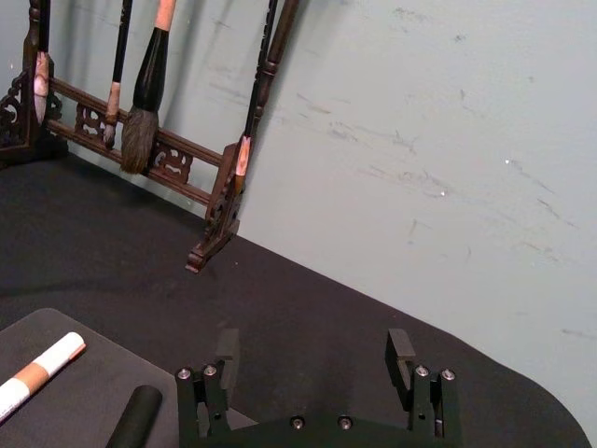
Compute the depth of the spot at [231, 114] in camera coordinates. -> Approx. 40.3 cm.
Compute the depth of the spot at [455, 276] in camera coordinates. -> Approx. 39.3 cm.
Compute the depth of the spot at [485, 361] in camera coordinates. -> Approx. 39.6 cm.
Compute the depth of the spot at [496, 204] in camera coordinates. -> Approx. 35.6 cm.
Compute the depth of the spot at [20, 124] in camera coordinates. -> Approx. 39.9 cm.
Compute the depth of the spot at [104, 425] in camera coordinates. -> Approx. 21.7 cm.
